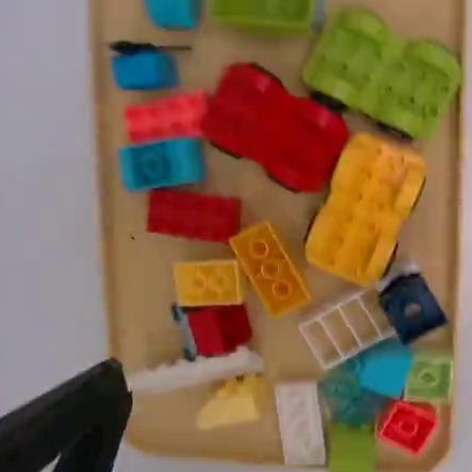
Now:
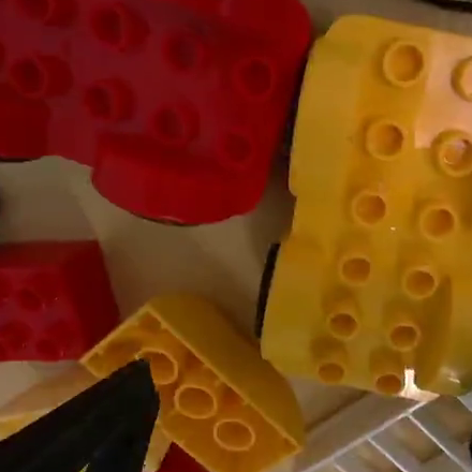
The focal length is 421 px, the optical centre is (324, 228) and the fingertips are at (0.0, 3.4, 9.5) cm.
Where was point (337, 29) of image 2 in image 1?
[355, 136]
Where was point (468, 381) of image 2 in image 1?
[379, 273]
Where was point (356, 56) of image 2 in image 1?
[361, 146]
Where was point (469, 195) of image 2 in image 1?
[389, 199]
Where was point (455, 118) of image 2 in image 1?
[387, 173]
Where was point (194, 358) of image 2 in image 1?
[276, 247]
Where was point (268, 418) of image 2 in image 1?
[299, 279]
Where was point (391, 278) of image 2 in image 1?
[361, 223]
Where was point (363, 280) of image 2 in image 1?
[350, 221]
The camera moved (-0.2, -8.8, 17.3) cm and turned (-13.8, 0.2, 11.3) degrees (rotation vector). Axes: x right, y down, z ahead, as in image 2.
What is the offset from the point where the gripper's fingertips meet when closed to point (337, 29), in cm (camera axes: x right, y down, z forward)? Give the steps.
Same point in image 1: (355, 136)
Lens distortion: small
With the camera's turn undone = (355, 136) rotated by (13.8, -0.2, -11.3) degrees = (325, 17)
Parallax in x = 325 − 337 = -12 px
Pixels from centre = 325 − 324 = 1 px
Depth = (focal length × move right − pixels from centre × move ahead) / parallax = (421 × (-0.2) − 1 × 17.3) / (-12) = (-84.2 − 17.3) / (-12) = -101.5 / (-12) = 8.5 cm
Right of the camera = (x − centre x) × depth / focal length = (337 − 324) × 8.5 / 421 = 0.3 cm
Down from the camera = (y − centre y) × depth / focal length = (29 − 228) × 8.5 / 421 = -4.0 cm
Offset = (right, down, depth) − fingertips = (0.3, -4.0, 8.5) − (0.0, 3.4, 9.5) = (0.3, -7.4, -1.0) cm
Between the fingers? no
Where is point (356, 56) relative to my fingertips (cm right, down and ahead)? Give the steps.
Same point in image 1: (361, 146)
Lens distortion: small, but the point shifts too little to triangulate reliably
Depth by eye ≈ 8.5 cm
Right of the camera = (x − centre x) × depth / focal length = (356 − 324) × 8.5 / 421 = 0.6 cm
Down from the camera = (y − centre y) × depth / focal length = (56 − 228) × 8.5 / 421 = -3.5 cm
Offset = (right, down, depth) − fingertips = (0.6, -3.5, 8.5) − (0.0, 3.4, 9.5) = (0.6, -6.9, -1.0) cm
Between the fingers? no
